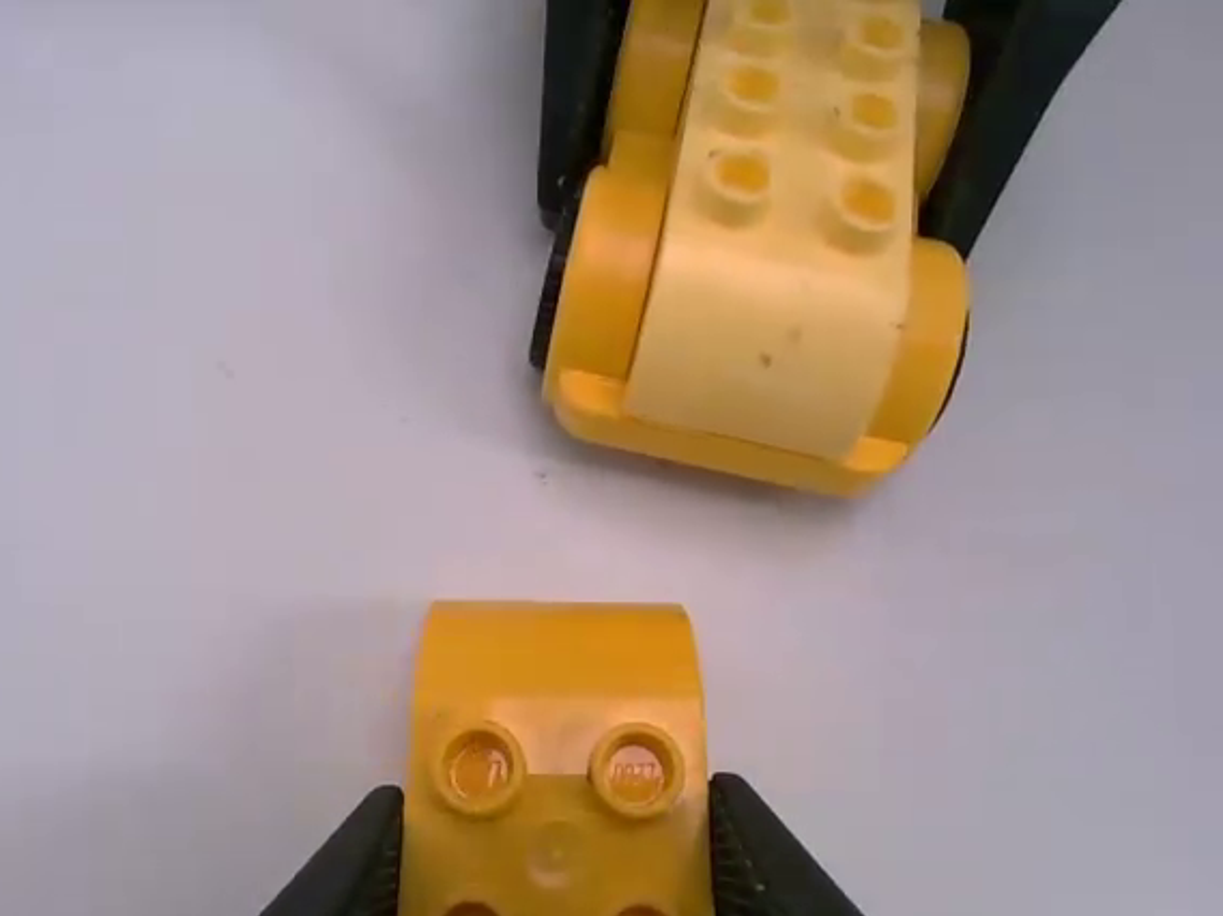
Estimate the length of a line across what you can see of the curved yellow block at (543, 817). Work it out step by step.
Real size ≈ 3.1 cm
Endpoints: (403, 817), (708, 817)
Apparent size = 708 - 403 = 305 px
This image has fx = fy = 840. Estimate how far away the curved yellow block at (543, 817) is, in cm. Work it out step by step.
Depth = focal length * real size / apparent size = 840 * 3.1 / 305 = 8.5 cm
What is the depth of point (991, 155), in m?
0.125
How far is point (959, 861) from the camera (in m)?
0.117
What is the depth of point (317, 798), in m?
0.112
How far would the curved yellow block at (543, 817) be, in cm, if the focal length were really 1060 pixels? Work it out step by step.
Depth = focal length * real size / apparent size = 1060 * 3.1 / 305 = 10.8 cm
